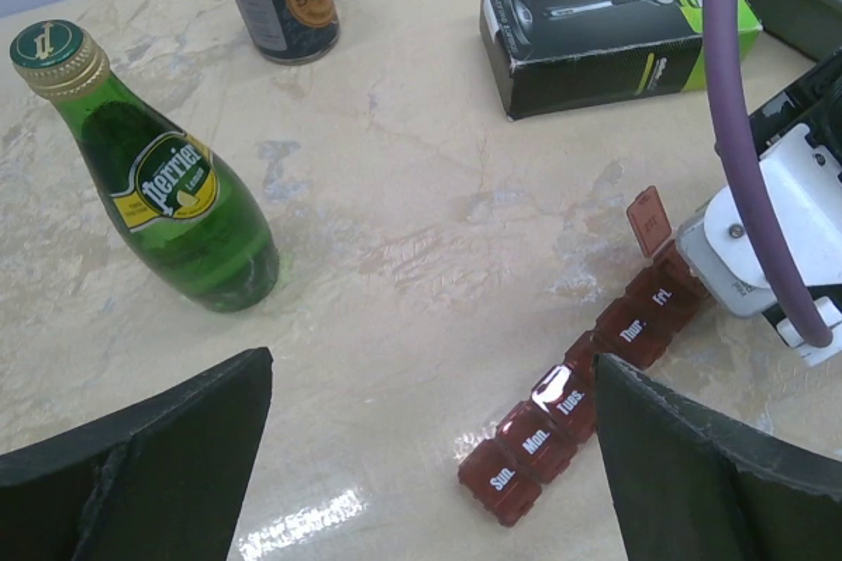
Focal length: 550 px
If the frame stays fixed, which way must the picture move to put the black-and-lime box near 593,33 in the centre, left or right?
left
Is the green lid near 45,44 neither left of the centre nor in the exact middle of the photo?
no
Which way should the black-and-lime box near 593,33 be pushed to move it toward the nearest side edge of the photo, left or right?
right
